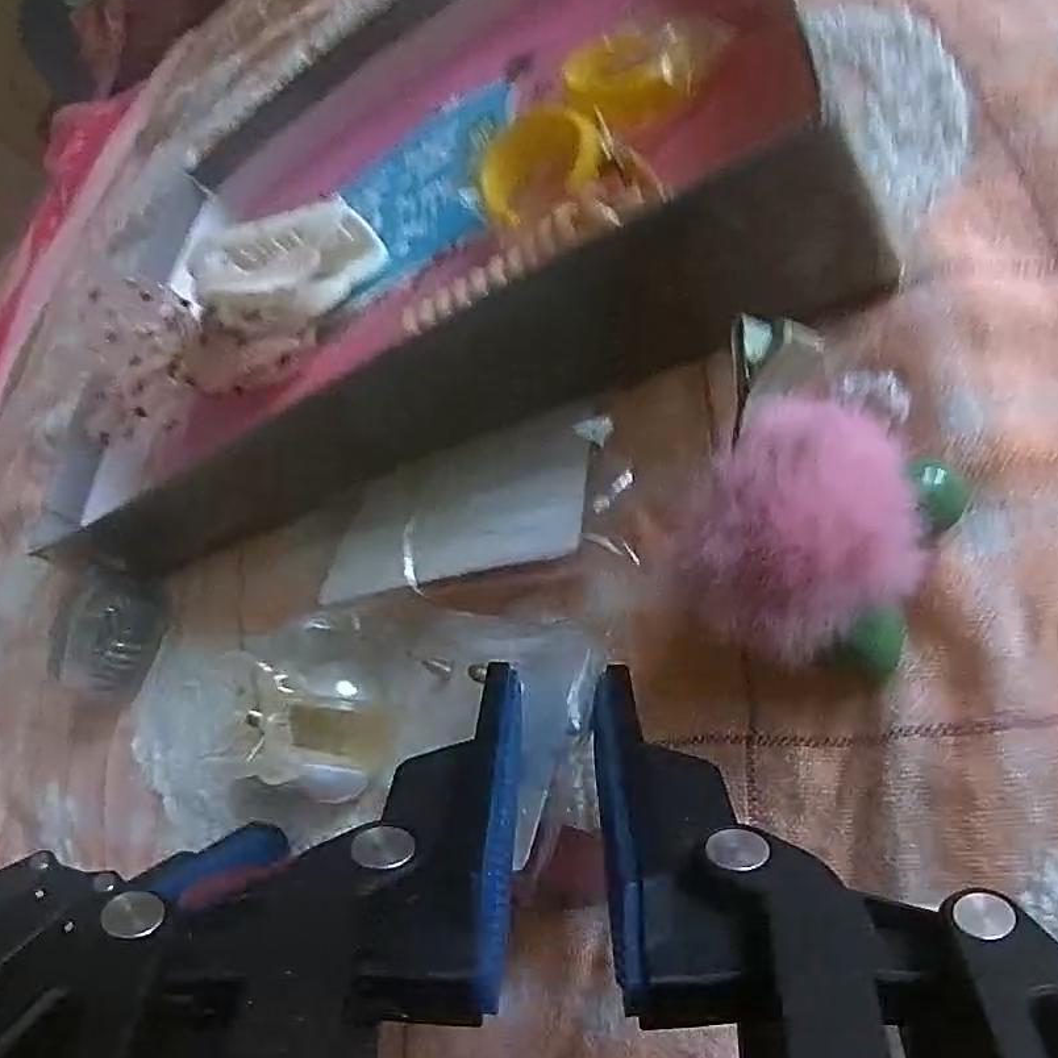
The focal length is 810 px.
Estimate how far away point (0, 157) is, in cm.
223.9
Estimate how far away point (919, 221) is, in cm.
14.3
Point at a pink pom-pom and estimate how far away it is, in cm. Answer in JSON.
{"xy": [799, 533], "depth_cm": 10.8}
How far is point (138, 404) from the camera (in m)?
0.232
